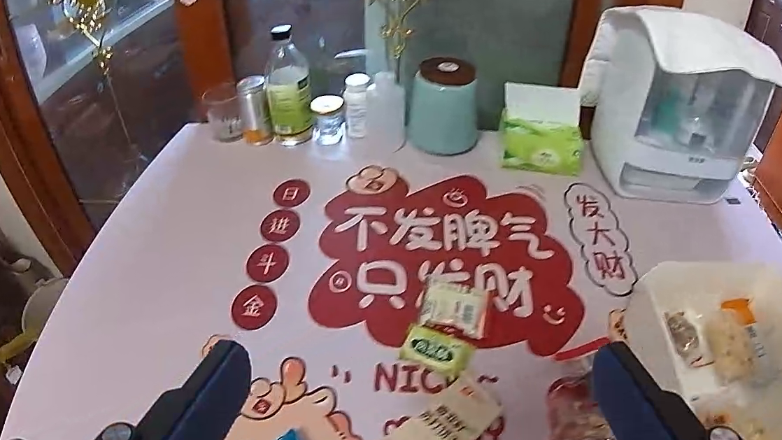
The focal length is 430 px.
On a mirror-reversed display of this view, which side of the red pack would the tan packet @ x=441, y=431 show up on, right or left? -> Right.
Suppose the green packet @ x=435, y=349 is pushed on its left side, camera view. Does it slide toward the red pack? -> Yes.
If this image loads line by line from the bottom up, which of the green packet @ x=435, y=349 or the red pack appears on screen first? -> The red pack.
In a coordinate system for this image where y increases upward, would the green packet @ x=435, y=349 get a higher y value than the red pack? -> Yes.
